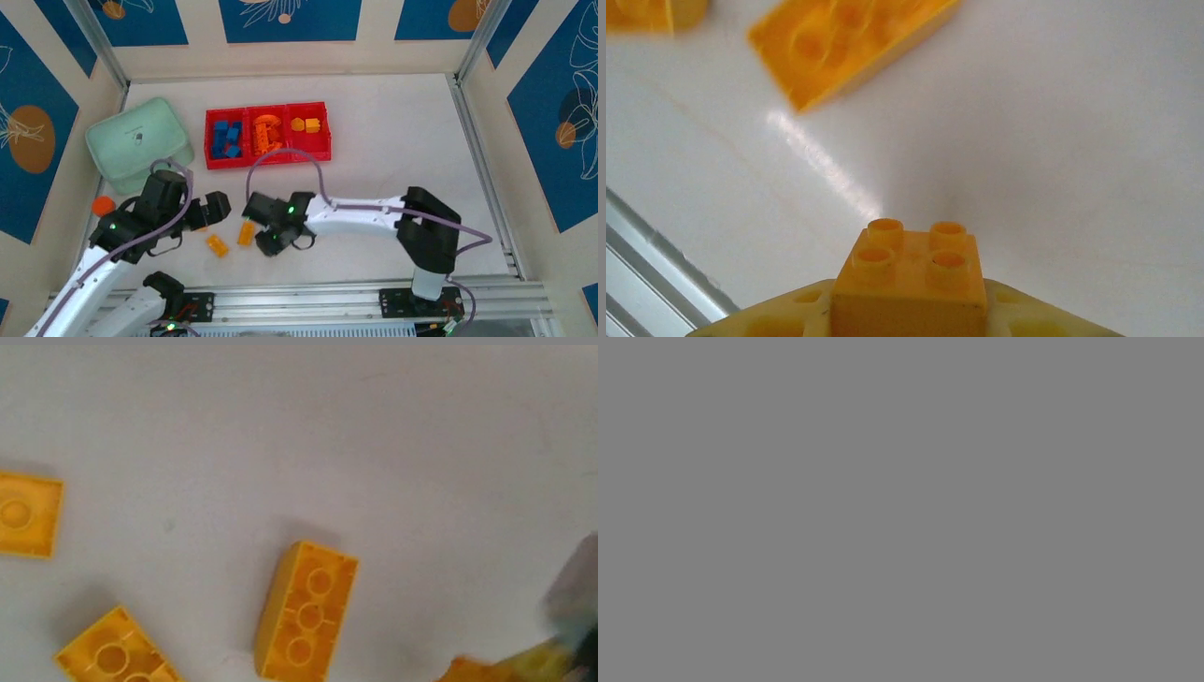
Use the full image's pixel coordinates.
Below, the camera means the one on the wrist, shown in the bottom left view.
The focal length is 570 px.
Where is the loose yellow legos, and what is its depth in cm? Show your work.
Location: (306, 614)
Edges: (264, 603), (341, 626)
Apparent size = √((341 − 264)² + (626 − 603)²) = 80 px
Physical size ≈ 3.7 cm
Depth = focal length × physical size / apparent size = 570 × 3.7 / 80 = 26.4 cm
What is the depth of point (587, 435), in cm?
36.6
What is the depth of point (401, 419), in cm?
30.8
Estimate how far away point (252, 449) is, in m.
0.272
